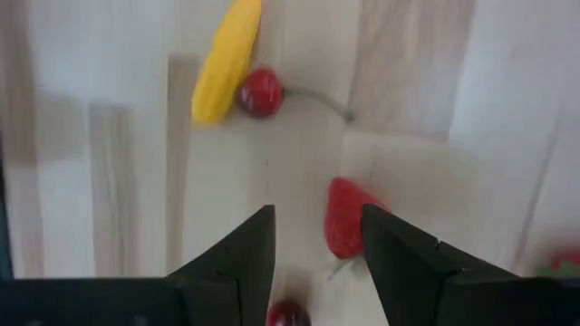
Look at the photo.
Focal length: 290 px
Q: Moving the cherry toward the red strawberry at <343, 218>: up or down, as seen in the picture?
A: Down
Q: How should the gripper move sideways to get away from the red strawberry at <343, 218>: to the left or to the right?
A: Left
Q: In image terms, is the needed movement of the cherry to the left or to the right to align it with the gripper?
A: Right
